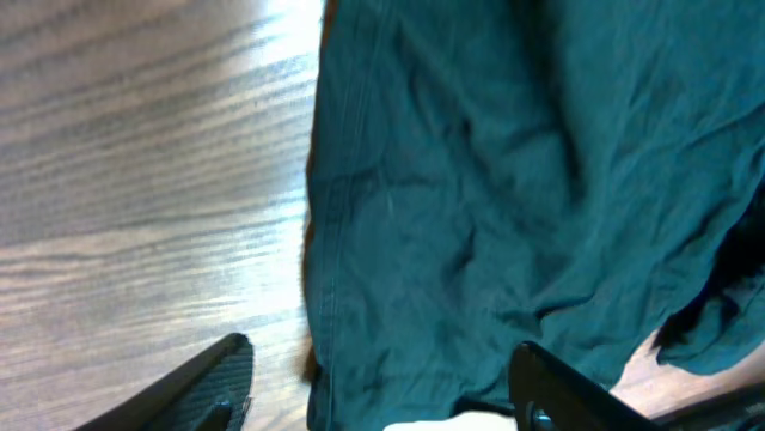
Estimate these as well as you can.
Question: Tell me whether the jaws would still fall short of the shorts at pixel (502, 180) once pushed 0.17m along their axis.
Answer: no

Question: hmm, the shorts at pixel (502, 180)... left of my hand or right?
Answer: right

